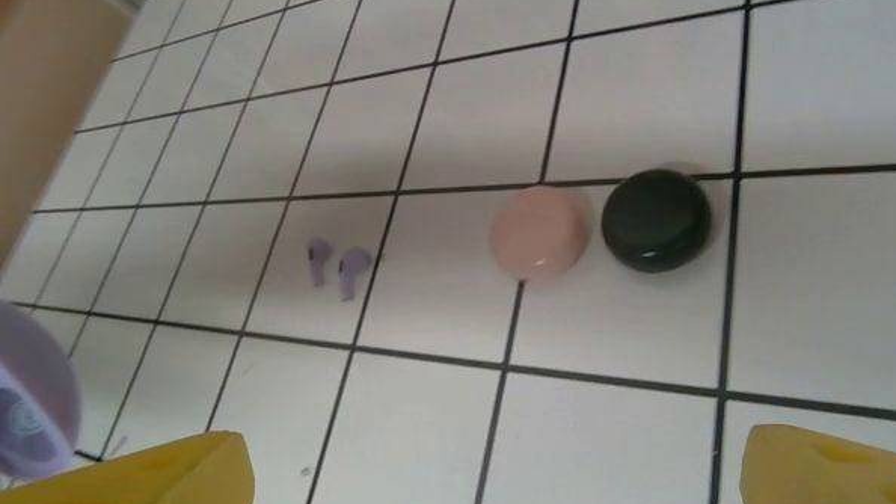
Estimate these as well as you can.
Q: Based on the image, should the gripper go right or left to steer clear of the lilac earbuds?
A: right
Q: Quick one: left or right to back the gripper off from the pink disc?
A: left
